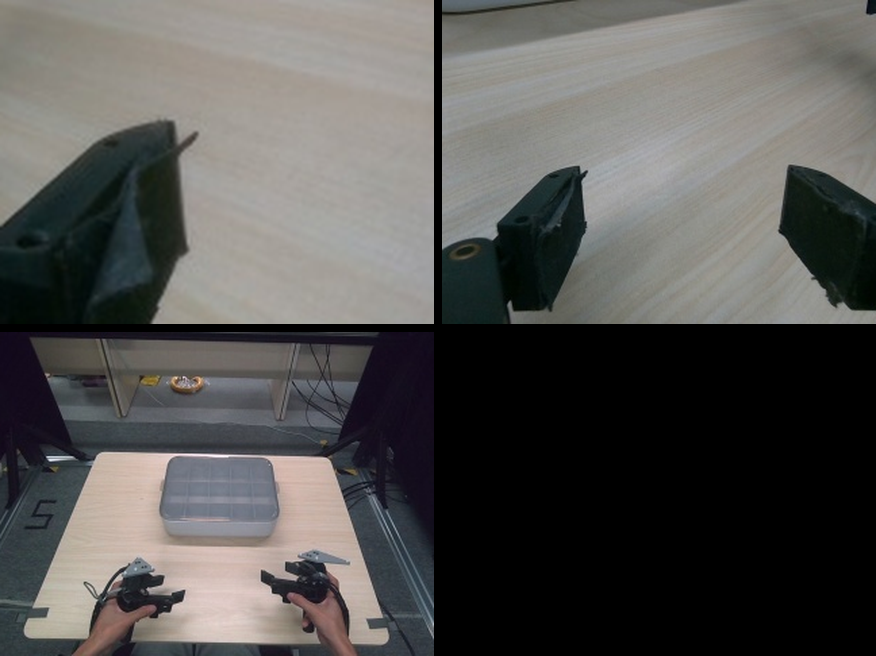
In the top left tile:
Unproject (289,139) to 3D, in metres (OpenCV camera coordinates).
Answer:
(0.024, -0.007, 0.204)

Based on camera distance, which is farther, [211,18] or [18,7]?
[18,7]

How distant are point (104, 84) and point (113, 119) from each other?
21 mm

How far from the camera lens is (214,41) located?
0.810ft

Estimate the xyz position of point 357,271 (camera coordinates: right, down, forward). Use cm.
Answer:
(3.9, 3.0, 16.9)

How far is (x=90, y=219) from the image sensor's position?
75 millimetres

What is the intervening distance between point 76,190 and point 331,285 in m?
0.11

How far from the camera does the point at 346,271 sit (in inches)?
6.74

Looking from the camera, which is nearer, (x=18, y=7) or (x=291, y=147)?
(x=291, y=147)

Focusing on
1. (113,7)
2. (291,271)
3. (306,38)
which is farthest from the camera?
(113,7)

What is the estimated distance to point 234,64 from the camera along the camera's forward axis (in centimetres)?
23.5

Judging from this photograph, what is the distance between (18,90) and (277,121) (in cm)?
13.6

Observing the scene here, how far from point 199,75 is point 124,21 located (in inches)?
2.39

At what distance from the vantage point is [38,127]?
0.900 feet

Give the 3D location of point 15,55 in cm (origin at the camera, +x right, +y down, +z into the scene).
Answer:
(-9.0, -5.0, 31.2)

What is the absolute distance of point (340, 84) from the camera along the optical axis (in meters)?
0.20

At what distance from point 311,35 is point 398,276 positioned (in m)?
0.10

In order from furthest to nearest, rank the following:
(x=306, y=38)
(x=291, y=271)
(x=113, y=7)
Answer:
(x=113, y=7)
(x=306, y=38)
(x=291, y=271)

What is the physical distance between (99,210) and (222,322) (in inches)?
4.51

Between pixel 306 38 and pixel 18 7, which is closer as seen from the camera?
pixel 306 38

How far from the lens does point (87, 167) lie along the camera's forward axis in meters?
0.09

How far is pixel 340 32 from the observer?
0.22 meters

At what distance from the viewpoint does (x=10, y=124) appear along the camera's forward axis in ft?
0.93
